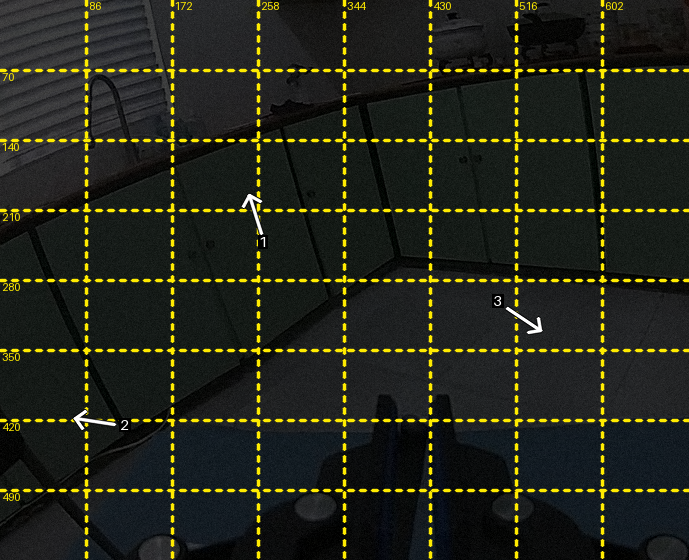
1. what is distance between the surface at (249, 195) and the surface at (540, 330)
Around 1.05 meters
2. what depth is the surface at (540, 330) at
Around 1.47 meters
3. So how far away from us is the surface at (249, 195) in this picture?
Around 1.67 meters
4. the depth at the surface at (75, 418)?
Around 1.33 meters
